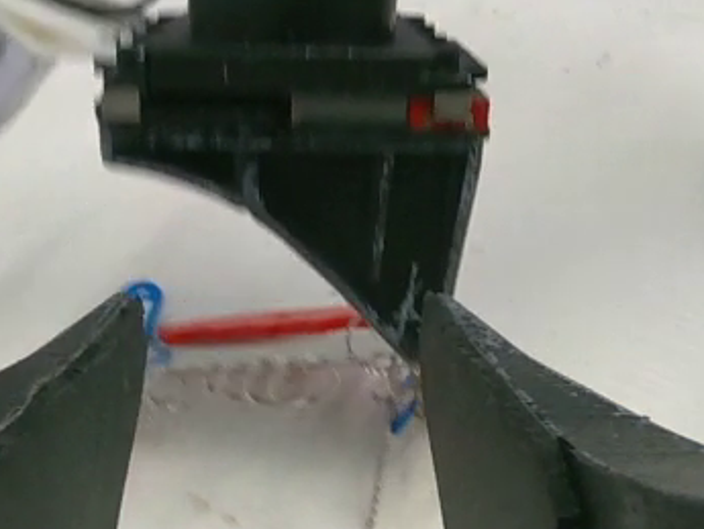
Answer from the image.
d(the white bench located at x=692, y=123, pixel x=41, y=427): 43cm.
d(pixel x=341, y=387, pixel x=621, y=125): 22cm.
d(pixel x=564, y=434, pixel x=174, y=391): 28cm.
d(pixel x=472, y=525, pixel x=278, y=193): 13cm.
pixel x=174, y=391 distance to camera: 35cm.
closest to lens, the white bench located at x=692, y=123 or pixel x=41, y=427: Pixel x=41, y=427.
